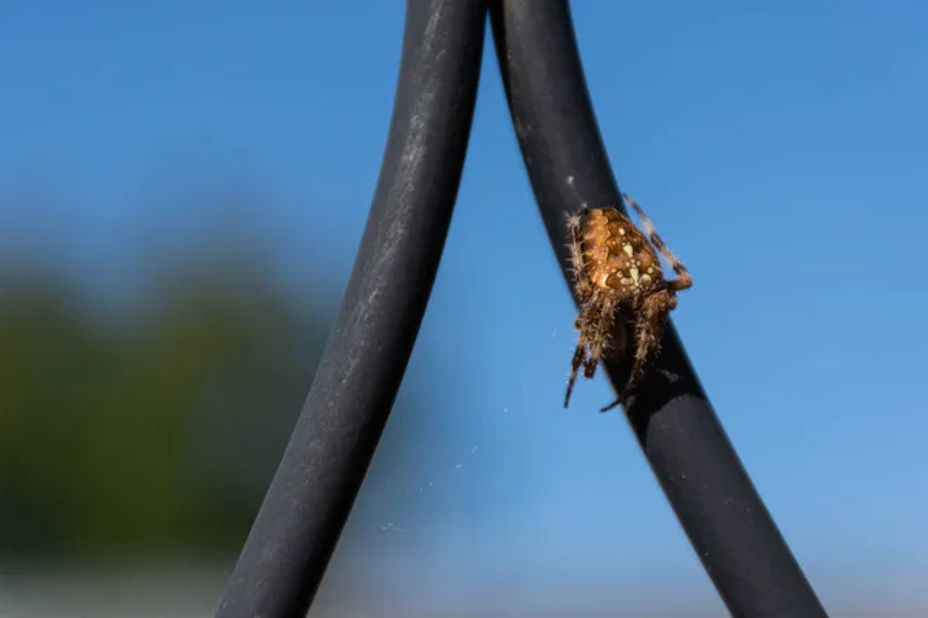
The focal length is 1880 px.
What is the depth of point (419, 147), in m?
0.205
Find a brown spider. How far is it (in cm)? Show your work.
Pixel: (619, 291)
Edge pixels: (619, 404), (625, 193)
Size in pixels = √((625 - 619)² + (404 - 193)²) = 211 px
Physical size ≈ 2.8 cm
Distance from the camera = focal length · physical size / size in pixels = 1880 · 2.8 / 211 = 24.9 cm
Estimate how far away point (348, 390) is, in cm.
20.1
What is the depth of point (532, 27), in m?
0.211
